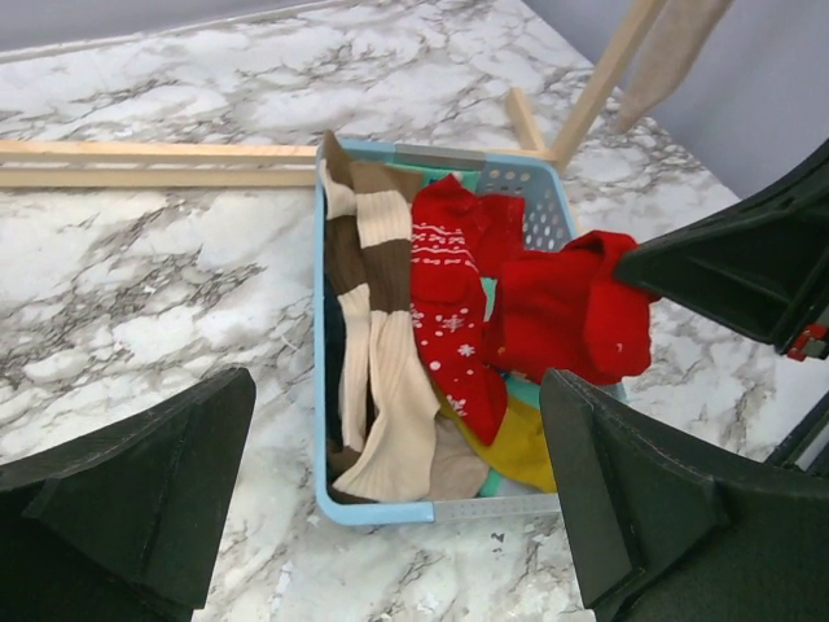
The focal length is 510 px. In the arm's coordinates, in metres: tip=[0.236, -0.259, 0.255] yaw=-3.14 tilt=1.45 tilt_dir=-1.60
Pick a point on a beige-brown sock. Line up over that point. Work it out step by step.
Beige-brown sock: at (687, 22)
Where the gripper would land: (344, 502)
Error right in the image ≈ 0.185 m
Error up in the image ≈ 0.272 m
Image right, in the arm's axes = (cos(yaw), sin(yaw)) = (cos(-3.14), sin(-3.14)) = (-1.000, -0.002)
Image up, in the arm's axes = (-sin(yaw), cos(yaw)) = (0.002, -1.000)
Move = error right × image right + error up × image up = 0.185 × (-1.000, -0.002) + 0.272 × (0.002, -1.000) = (-0.184, -0.272) m
New position = tip + move = (0.236, -0.259) + (-0.184, -0.272) = (0.052, -0.531) m
Length of the move = √((-0.184)² + (-0.272)²) = 0.328 m
Lined up already (within 0.02 m)? 0.328 ≥ 0.02, so no
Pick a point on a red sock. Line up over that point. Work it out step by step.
Red sock: at (447, 292)
Where the gripper would land: (344, 502)
Error right in the image ≈ 0.067 m
Error up in the image ≈ 0.160 m
Image right, in the arm's axes = (cos(yaw), sin(yaw)) = (cos(-3.14), sin(-3.14)) = (-1.000, -0.002)
Image up, in the arm's axes = (-sin(yaw), cos(yaw)) = (0.002, -1.000)
Move = error right × image right + error up × image up = 0.067 × (-1.000, -0.002) + 0.160 × (0.002, -1.000) = (-0.067, -0.160) m
New position = tip + move = (0.236, -0.259) + (-0.067, -0.160) = (0.169, -0.419) m
Length of the move = √((-0.067)² + (-0.160)²) = 0.173 m
Lined up already (within 0.02 m)? 0.173 ≥ 0.02, so no
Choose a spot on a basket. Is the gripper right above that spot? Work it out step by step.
Basket: at (527, 178)
Where the gripper would land: (344, 502)
Error right in the image ≈ 0.143 m
Error up in the image ≈ 0.288 m
Image right, in the arm's axes = (cos(yaw), sin(yaw)) = (cos(-3.14), sin(-3.14)) = (-1.000, -0.002)
Image up, in the arm's axes = (-sin(yaw), cos(yaw)) = (0.002, -1.000)
Move = error right × image right + error up × image up = 0.143 × (-1.000, -0.002) + 0.288 × (0.002, -1.000) = (-0.142, -0.288) m
New position = tip + move = (0.236, -0.259) + (-0.142, -0.288) = (0.094, -0.547) m
Length of the move = √((-0.142)² + (-0.288)²) = 0.321 m
Lined up (within 0.02 m)? 0.321 ≥ 0.02, so no
